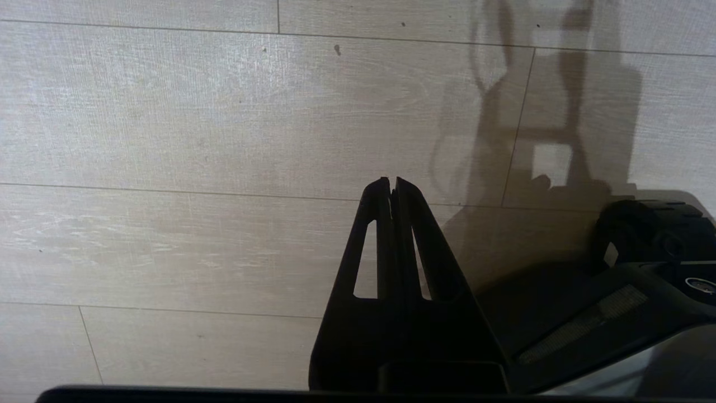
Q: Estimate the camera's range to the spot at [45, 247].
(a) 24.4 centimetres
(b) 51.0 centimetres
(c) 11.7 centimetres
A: (b) 51.0 centimetres
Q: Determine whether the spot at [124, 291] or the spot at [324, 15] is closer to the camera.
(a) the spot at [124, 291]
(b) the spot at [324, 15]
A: (b) the spot at [324, 15]
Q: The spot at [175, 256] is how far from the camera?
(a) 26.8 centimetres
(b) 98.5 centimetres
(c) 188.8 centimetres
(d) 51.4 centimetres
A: (d) 51.4 centimetres
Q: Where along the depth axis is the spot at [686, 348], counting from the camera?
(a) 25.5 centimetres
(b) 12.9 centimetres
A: (a) 25.5 centimetres
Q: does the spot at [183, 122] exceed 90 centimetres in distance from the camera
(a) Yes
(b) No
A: (b) No
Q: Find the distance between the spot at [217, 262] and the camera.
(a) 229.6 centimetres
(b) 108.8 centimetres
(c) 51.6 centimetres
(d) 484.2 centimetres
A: (c) 51.6 centimetres
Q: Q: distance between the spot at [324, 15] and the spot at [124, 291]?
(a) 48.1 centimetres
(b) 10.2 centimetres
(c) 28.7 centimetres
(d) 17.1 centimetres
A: (a) 48.1 centimetres
